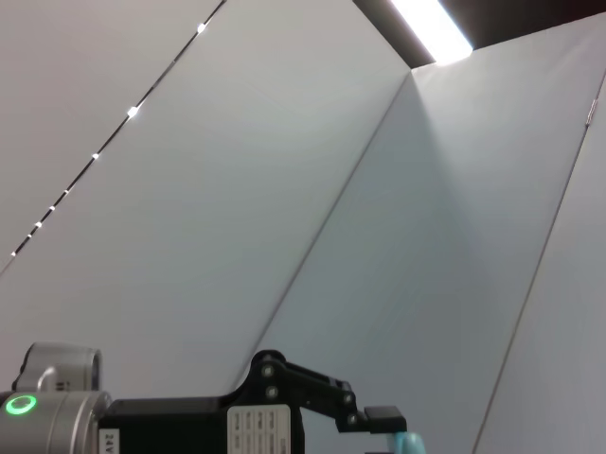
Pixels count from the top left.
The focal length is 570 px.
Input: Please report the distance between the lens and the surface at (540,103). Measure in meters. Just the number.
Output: 0.806
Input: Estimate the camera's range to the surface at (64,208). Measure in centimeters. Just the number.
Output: 73.1
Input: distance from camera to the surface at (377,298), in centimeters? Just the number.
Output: 79.7
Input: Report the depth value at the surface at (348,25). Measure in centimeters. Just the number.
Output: 105.6
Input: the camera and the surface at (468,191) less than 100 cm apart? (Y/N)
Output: Y.
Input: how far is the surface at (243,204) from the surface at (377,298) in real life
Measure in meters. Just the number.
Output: 0.257
